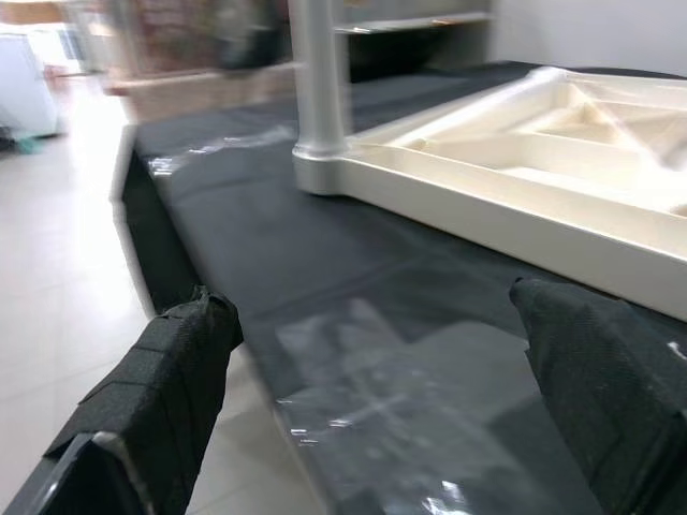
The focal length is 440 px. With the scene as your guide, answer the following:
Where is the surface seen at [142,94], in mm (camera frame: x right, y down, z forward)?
(-489, -377, 1030)

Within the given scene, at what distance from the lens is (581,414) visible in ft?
0.249

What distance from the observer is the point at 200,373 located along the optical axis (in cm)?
8.1

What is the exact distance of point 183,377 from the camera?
0.244 ft

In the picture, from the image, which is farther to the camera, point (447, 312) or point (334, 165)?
point (334, 165)

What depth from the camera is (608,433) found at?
0.069 meters

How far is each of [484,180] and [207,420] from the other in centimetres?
30.5

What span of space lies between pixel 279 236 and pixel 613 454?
291 millimetres

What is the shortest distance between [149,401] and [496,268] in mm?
255

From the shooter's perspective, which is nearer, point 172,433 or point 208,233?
point 172,433

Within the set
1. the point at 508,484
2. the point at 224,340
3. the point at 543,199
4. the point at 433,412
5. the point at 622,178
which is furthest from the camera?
the point at 622,178

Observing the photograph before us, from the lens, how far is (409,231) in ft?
1.102

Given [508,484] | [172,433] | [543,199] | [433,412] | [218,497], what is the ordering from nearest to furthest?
[172,433] → [508,484] → [433,412] → [543,199] → [218,497]

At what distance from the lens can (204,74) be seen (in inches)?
42.76

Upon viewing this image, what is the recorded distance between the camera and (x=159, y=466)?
2.66 inches

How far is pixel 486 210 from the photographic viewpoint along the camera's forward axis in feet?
0.989

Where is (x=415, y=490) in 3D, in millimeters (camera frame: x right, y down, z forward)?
(25, 88, 163)

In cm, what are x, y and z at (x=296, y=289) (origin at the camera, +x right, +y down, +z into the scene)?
(-3.3, 2.2, 27.9)

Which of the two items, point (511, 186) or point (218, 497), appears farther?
point (218, 497)

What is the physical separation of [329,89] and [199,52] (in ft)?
2.796

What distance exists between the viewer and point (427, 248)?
1.030 feet

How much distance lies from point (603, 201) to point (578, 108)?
299 millimetres

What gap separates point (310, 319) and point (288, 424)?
0.071 metres
